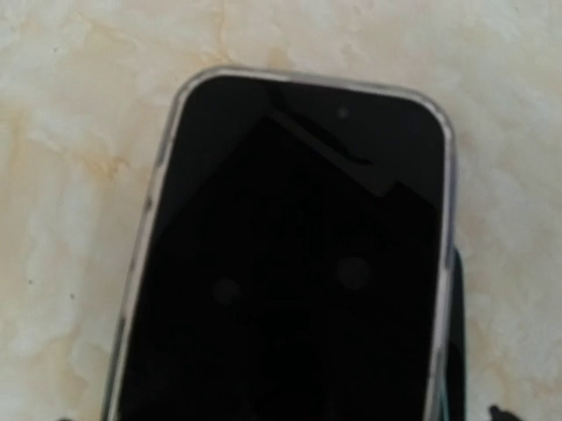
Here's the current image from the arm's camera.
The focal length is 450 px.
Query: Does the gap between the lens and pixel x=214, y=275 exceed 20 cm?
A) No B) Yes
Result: A)
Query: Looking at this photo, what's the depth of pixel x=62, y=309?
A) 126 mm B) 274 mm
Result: A)
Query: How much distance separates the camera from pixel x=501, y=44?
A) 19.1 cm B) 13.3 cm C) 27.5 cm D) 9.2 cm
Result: A)
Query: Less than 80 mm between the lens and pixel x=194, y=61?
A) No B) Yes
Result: A)
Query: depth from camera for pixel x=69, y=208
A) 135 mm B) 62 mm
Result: A)
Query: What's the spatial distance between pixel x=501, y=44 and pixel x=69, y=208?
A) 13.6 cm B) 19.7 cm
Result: B)
